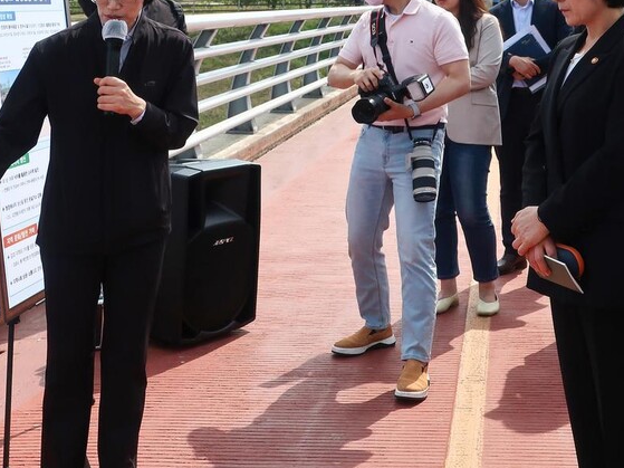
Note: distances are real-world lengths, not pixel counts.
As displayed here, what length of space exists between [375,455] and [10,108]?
200 centimetres

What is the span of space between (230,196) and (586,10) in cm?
323

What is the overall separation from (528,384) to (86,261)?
2562mm

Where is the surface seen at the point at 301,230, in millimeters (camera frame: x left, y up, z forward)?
(77, 26, 9156)

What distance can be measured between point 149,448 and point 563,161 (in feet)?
7.63

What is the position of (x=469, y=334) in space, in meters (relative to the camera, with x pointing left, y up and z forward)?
(-0.85, -0.54, 6.45)

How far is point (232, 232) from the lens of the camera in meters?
6.11

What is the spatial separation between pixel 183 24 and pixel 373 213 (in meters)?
1.26

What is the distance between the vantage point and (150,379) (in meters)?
5.66

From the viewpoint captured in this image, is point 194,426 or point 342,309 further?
point 342,309

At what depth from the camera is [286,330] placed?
656 centimetres

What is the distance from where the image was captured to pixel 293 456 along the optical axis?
4.74 meters

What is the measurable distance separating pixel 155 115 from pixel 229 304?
269 centimetres

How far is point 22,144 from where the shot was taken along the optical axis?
3815 mm

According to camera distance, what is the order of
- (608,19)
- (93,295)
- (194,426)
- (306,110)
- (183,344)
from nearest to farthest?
(608,19) → (93,295) → (194,426) → (183,344) → (306,110)

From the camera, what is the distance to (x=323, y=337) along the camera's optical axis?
21.0 feet

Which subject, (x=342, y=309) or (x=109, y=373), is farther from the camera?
(x=342, y=309)

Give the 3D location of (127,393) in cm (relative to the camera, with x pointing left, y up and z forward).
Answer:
(60, -52, 391)

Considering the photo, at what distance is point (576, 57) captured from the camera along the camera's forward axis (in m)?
3.26

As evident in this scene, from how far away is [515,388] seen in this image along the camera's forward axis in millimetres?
5542

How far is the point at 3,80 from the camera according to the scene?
4.70 meters

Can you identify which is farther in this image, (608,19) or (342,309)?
(342,309)

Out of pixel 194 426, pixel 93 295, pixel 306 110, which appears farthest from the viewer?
pixel 306 110
